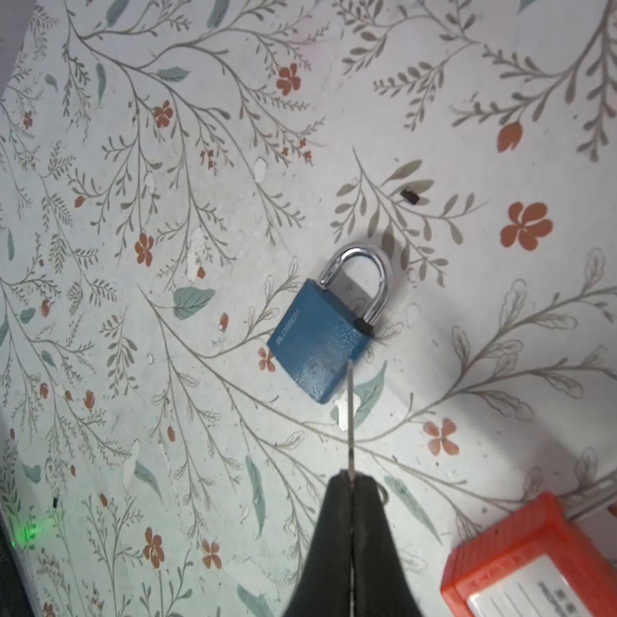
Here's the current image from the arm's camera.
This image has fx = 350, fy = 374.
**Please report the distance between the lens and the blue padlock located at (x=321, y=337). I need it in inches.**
around 6 in

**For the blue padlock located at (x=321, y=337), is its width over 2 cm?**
yes

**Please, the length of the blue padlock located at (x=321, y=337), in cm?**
around 6 cm

